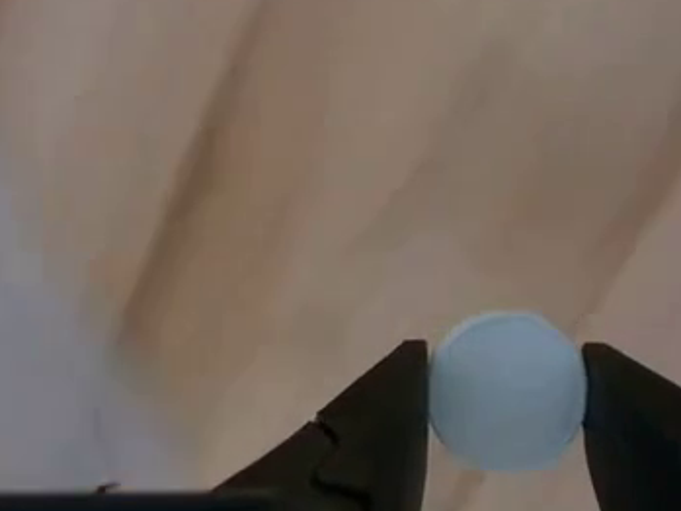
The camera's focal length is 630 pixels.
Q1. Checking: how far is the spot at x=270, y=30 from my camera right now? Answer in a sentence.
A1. From the viewpoint of this photo, the spot at x=270, y=30 is 8.0 in away.

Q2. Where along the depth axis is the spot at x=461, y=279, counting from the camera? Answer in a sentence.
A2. The spot at x=461, y=279 is at a depth of 8.3 in.

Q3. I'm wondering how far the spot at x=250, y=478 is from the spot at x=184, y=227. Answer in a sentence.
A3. The segment joining the spot at x=184, y=227 and the spot at x=250, y=478 has a length of 6.7 in.

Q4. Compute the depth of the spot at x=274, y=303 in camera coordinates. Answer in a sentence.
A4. The spot at x=274, y=303 sits 8.9 in from the camera.

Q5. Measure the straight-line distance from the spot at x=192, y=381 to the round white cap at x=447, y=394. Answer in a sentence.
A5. As the crow flies, the spot at x=192, y=381 to the round white cap at x=447, y=394 is 6.0 in.

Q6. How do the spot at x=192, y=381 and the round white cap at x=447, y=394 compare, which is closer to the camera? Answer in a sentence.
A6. Looking at the spot at x=192, y=381 and the round white cap at x=447, y=394, what sits nearer the lens is the round white cap at x=447, y=394.

